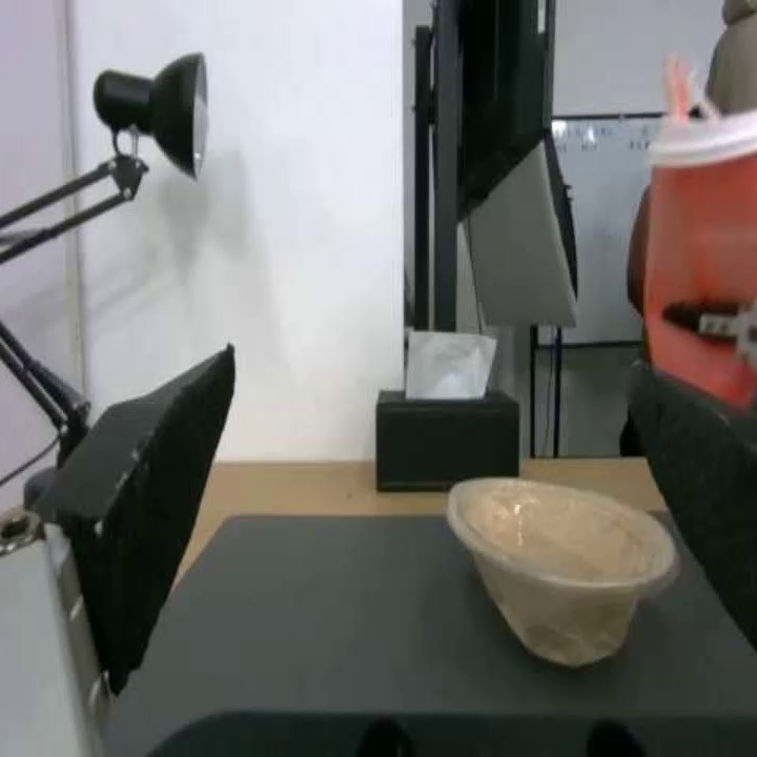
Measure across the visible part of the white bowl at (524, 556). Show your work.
Physical span ~ 12.9 cm
Opposite edges: (451, 527), (637, 602)
Apparent span = sqrt((637 - 451)**2 + (602 - 527)**2) = 201 px
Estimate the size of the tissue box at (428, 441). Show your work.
Physical span ~ 19.2 cm
Opposite edges: (376, 441), (518, 441)
Apparent span = 518 - 376 = 142 px
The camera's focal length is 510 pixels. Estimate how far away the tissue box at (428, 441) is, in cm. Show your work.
Distance = focal length * physical span / apparent span = 510 * 19.2 / 142 = 69.0 cm
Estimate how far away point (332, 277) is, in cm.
83.9
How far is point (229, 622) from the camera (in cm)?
41.3
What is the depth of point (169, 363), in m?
0.846
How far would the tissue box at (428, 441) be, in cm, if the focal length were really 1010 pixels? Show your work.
Distance = focal length * physical span / apparent span = 1010 * 19.2 / 142 = 136.6 cm
